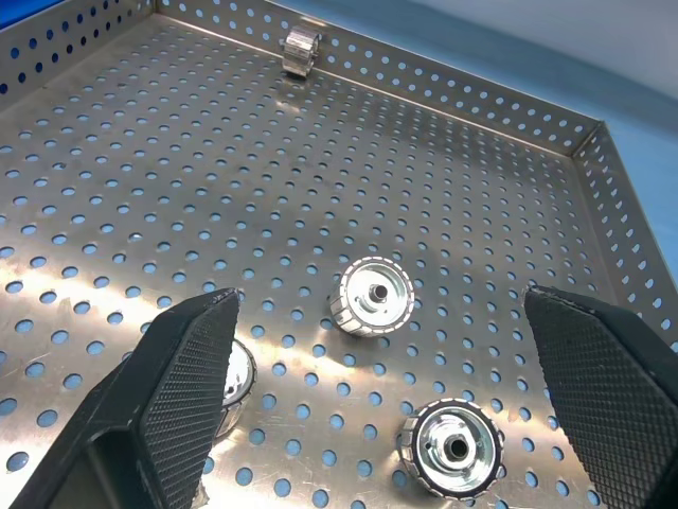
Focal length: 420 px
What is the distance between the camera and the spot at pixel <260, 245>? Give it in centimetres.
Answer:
roughly 24.1 cm
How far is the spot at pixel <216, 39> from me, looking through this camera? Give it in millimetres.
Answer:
roughly 374 mm
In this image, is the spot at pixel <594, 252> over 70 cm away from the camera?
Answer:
nope
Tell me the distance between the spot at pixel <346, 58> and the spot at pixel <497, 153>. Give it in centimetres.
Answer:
roughly 16.1 cm
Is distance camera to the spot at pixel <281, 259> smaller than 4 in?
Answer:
nope
